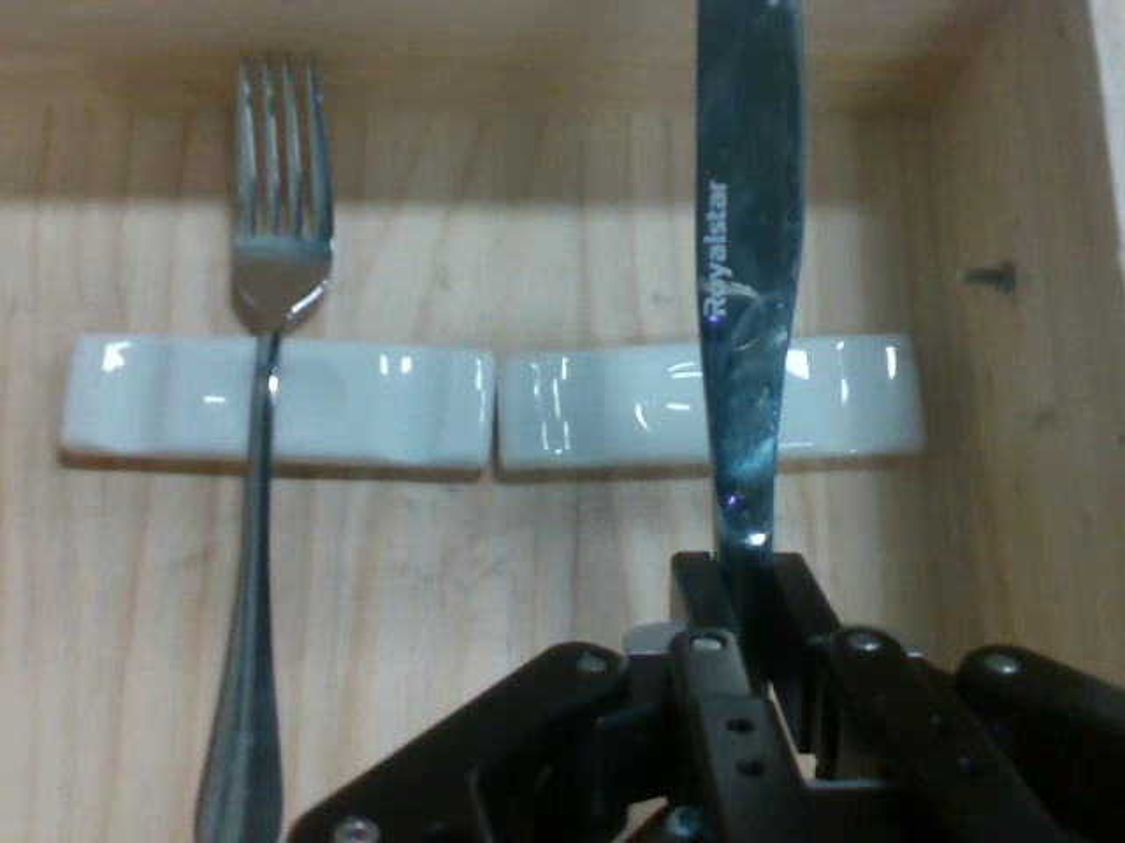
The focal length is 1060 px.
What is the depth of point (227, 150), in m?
0.317
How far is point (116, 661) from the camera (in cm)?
27.9
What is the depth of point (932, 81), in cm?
30.1
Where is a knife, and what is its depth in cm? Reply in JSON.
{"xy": [746, 264], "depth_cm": 17.5}
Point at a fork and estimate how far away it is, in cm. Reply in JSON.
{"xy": [273, 352], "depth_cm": 28.8}
